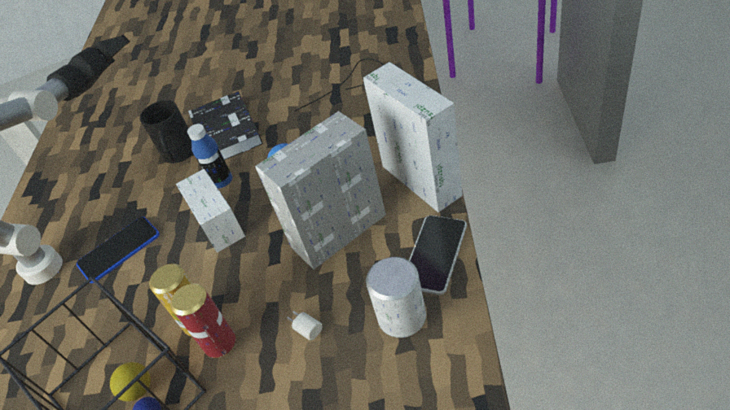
Operator: farther from camera: the box located at (324, 188) than the mug located at (167, 131)?
Robot: no
Operator: farther from camera: the can located at (203, 320) than point (617, 249)?
Robot: no
Operator: farther from camera: the bottle located at (209, 156) than point (513, 88)?
Robot: no
Operator: farther from camera: point (371, 219) than point (226, 135)?
Robot: no
Operator: farther from camera: point (320, 199) than point (255, 126)?
Robot: no
Operator: i need the depth for point (156, 114)
Robot: Point (156, 114) has a depth from the camera of 1.27m.
Operator: Distance from the mug located at (167, 131) to the box located at (324, 188)?
Robot: The box located at (324, 188) and the mug located at (167, 131) sit about 0.45m from each other.
